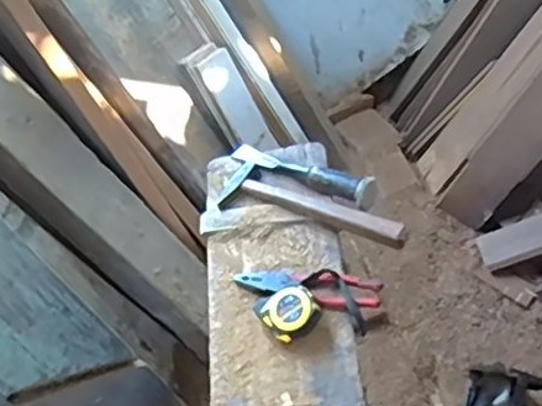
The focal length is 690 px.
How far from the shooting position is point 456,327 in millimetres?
1472

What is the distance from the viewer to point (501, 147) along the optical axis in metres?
1.460

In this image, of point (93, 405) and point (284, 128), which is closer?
point (93, 405)

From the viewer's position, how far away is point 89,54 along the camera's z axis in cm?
120.3

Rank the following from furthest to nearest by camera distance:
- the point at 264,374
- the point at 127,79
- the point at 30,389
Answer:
the point at 127,79 → the point at 30,389 → the point at 264,374

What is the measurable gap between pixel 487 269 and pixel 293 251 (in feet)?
2.293

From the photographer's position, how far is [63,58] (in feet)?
3.546

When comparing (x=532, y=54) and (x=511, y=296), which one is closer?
(x=532, y=54)

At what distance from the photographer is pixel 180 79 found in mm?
1346

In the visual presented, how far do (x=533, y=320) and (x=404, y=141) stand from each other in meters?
0.521

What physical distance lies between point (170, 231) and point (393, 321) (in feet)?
1.714

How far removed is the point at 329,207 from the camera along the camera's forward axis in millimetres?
958

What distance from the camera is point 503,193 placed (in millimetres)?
1510

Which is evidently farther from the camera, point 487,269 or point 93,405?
point 487,269

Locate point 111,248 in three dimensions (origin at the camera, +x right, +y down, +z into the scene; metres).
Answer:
(-0.262, 0.074, 1.162)

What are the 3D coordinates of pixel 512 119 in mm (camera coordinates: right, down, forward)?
(505, -175, 1410)

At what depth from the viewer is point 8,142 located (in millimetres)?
1049

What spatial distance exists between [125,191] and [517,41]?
88.9 cm

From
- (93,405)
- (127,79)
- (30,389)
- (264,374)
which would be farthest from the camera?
(127,79)

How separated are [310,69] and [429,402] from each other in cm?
81.1

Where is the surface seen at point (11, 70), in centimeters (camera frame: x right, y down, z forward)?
(-39.8, -20.4, 107.8)

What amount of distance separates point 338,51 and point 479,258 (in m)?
0.594

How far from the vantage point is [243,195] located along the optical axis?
101.4cm
